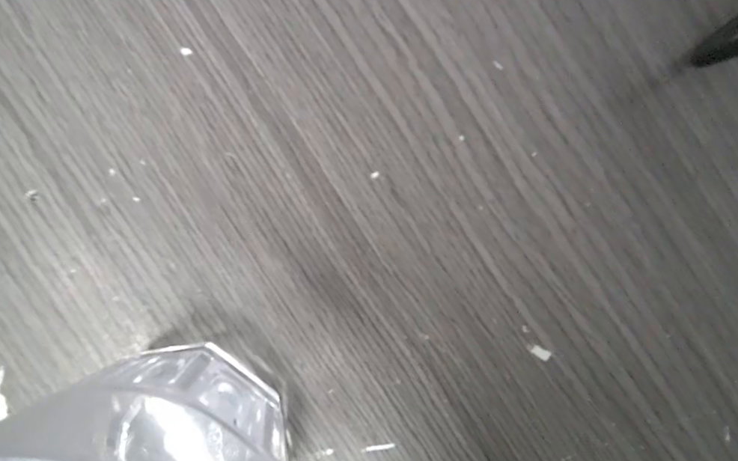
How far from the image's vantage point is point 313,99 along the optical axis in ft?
0.494

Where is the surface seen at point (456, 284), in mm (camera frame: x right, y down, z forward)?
(25, 16, 153)

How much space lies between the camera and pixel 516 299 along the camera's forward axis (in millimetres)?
154

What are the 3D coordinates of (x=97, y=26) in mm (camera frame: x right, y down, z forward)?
(-81, -56, 147)

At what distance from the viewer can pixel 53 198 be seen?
0.145m

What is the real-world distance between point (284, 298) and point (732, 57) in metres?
0.139

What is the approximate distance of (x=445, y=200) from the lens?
6.01 inches

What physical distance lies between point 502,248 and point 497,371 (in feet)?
0.113

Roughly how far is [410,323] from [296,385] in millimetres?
39

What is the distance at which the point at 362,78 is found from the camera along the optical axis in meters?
0.152

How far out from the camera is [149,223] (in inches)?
5.79

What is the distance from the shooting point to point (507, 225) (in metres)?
0.154

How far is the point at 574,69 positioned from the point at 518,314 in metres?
0.066

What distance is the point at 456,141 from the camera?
15.3 cm

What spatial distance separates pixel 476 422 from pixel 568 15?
0.368 ft

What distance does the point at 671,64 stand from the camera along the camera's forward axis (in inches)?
6.15

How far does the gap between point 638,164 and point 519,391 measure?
0.070 metres

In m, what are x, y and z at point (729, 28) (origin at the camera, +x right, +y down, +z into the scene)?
(0.096, -0.050, 0.156)
